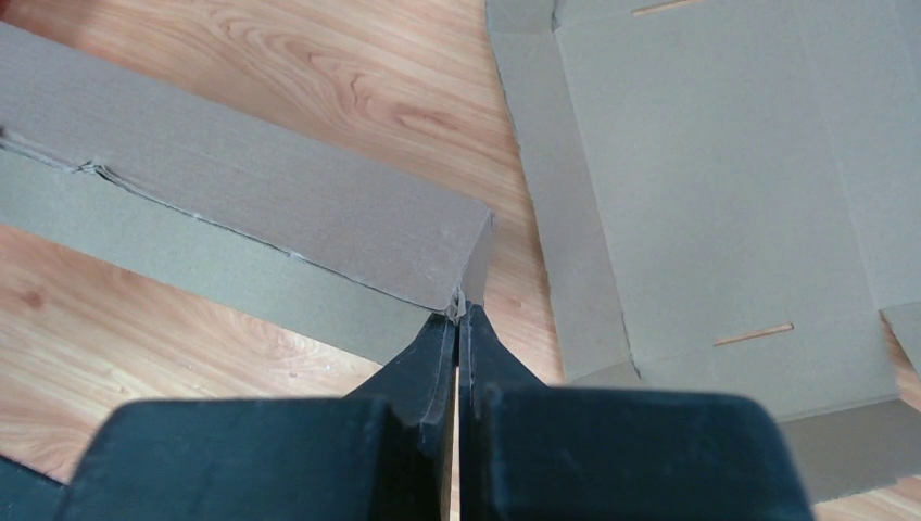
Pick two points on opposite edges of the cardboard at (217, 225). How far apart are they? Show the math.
Physical span ≈ 6.8 cm
Opposite edges: (193, 291), (257, 119)
Span in the image = √((257 − 193)² + (291 − 119)²) = 184 px
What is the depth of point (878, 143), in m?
0.341
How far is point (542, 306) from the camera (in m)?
0.346
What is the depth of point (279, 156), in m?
0.168
